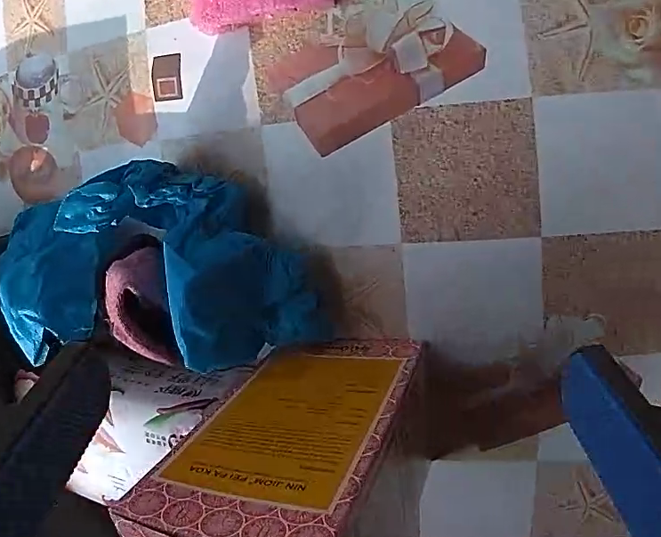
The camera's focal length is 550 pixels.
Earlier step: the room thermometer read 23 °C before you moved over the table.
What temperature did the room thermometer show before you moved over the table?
The room thermometer showed 23 °C.
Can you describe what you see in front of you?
I see a pink-patterned box with a yellow panel, a crumpled blue plastic bag with something pink and fuzzy in it, and a white printed package on a checkered surface, with two blue-and-black gripper fingers at the edges.
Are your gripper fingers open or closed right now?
Open
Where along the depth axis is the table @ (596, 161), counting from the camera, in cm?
About 22.0 centimetres
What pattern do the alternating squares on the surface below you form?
Checkered
